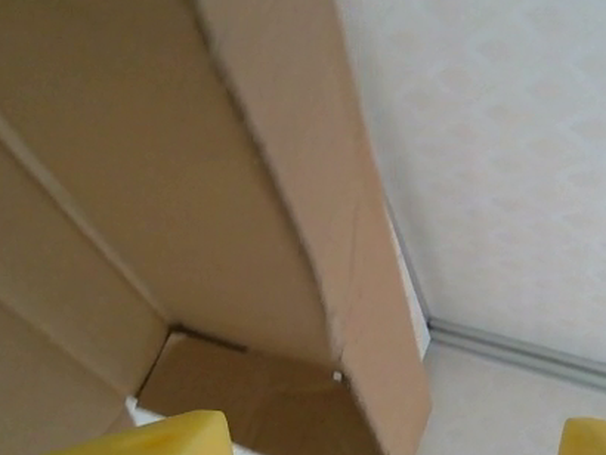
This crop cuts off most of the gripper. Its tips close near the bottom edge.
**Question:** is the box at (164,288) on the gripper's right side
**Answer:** no

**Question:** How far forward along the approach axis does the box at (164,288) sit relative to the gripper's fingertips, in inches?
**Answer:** 7.2

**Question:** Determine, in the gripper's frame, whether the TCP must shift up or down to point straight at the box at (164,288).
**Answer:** down

